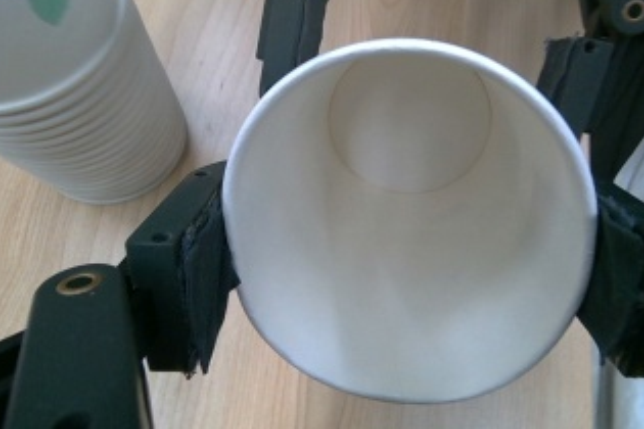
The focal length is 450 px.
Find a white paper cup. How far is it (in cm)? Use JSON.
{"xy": [411, 201], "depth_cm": 15.9}
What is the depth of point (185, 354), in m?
0.07
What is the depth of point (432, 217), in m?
0.15
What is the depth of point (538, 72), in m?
0.26
